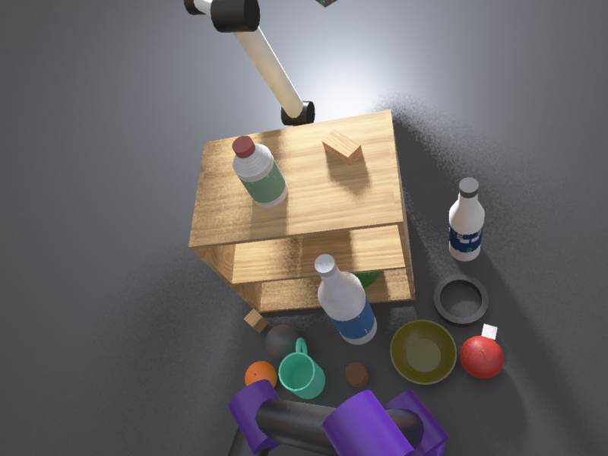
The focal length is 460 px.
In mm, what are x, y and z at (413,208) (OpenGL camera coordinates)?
(241, 43, -1022)

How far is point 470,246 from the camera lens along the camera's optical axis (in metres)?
0.877

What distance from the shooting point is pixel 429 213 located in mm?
1005

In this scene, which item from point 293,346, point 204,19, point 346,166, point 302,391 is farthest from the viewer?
point 204,19

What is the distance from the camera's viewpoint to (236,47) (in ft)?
4.812

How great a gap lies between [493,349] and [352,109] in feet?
2.291

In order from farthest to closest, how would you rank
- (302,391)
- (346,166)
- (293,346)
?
(293,346) > (302,391) > (346,166)

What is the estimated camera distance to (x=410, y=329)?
87.5cm

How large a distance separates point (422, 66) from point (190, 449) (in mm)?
1057

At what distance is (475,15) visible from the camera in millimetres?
1259

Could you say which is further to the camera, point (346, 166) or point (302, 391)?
point (302, 391)

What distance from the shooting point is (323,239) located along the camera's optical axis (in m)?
0.854

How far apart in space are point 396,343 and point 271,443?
32.0cm

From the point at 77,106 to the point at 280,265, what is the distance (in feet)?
3.595

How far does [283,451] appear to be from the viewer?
0.849 m

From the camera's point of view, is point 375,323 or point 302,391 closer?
point 302,391

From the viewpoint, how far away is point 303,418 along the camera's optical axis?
566mm

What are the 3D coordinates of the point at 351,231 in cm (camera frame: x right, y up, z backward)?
(8.7, -0.6, -84.7)

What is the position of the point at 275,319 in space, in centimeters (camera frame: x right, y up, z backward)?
(-6.0, -19.4, -98.0)

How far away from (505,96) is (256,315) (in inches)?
30.51

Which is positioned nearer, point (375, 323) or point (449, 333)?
point (449, 333)

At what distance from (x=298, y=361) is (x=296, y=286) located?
170 mm

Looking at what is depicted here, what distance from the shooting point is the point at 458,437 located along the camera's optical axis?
78.7 cm
